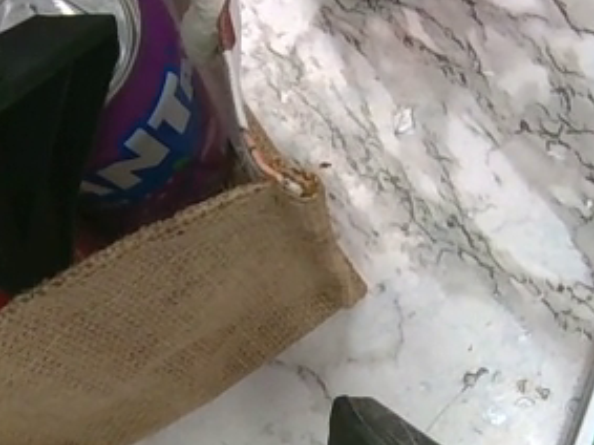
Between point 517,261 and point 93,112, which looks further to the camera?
point 517,261

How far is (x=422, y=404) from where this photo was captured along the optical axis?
304 mm

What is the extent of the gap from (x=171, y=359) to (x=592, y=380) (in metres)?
0.15

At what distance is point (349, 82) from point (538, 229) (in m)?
0.09

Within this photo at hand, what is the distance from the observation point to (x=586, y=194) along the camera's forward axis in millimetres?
315

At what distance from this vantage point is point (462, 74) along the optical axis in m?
0.33

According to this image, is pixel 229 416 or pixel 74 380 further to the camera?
pixel 229 416

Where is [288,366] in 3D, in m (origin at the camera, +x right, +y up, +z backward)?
(-0.004, -0.054, -0.311)

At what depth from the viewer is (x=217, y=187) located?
0.996ft

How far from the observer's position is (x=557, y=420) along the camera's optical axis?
298 mm

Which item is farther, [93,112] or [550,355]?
[550,355]

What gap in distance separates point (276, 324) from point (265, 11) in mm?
136

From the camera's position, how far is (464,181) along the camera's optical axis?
0.32 metres

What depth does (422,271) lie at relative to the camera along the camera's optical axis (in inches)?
12.38

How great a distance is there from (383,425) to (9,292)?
0.10 meters

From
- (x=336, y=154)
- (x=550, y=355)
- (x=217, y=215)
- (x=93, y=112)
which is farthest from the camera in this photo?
(x=336, y=154)

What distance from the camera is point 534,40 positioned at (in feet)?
1.08

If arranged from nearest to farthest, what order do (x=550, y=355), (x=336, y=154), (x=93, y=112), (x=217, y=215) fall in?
(x=217, y=215) → (x=93, y=112) → (x=550, y=355) → (x=336, y=154)

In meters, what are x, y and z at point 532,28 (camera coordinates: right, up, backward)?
(0.086, 0.071, -0.331)

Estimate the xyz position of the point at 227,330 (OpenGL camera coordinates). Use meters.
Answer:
(-0.021, -0.033, -0.247)

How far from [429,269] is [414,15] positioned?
9.9cm

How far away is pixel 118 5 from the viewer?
0.22m

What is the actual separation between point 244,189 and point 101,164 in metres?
0.08
